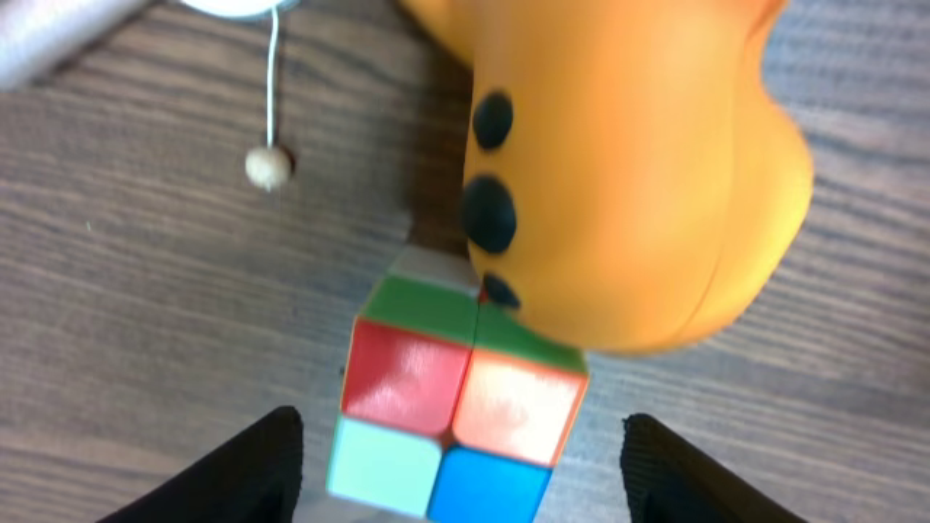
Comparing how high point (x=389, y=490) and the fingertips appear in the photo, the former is lower.
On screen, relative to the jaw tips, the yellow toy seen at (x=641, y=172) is higher.
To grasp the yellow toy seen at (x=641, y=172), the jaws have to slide right.
